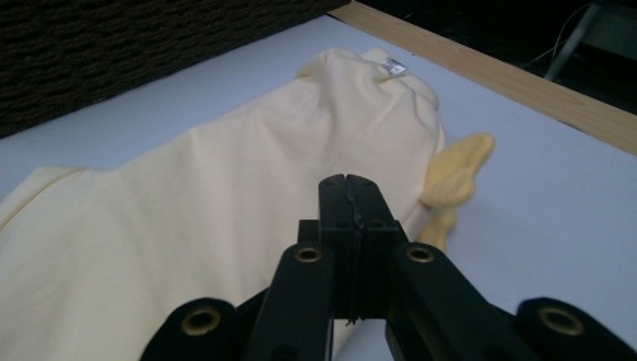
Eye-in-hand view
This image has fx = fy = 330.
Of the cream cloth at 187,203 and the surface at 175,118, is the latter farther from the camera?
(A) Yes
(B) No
A

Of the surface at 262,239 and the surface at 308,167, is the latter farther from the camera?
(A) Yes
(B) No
A

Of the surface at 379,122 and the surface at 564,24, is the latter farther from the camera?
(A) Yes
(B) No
A

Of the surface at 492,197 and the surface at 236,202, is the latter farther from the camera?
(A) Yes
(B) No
B

